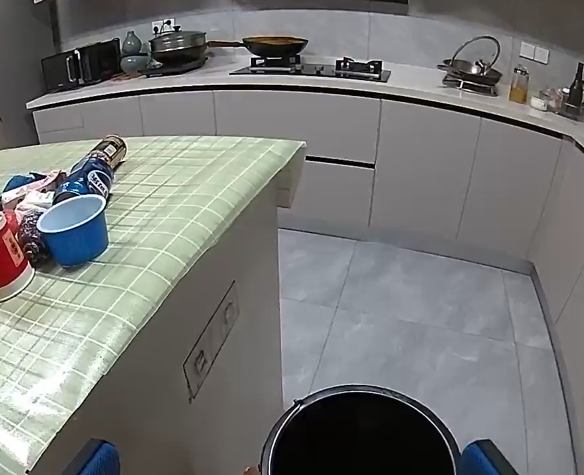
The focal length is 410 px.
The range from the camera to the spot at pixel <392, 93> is 1.638 m.
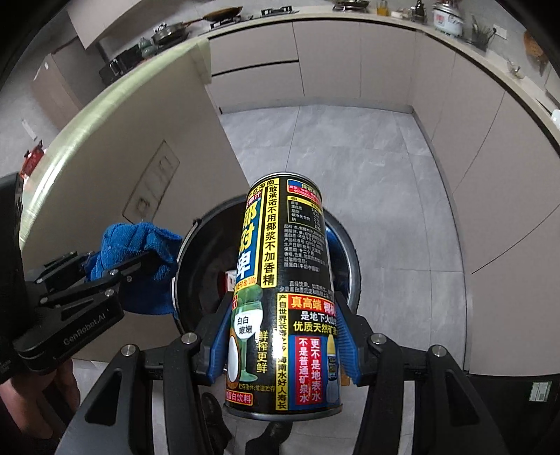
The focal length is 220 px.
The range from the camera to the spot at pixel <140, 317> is 0.342 m.
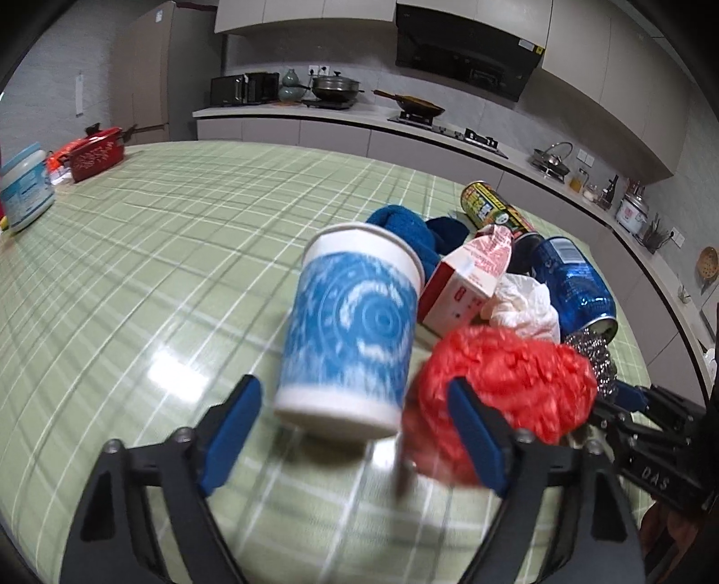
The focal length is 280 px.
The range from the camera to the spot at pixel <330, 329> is 0.100 m.
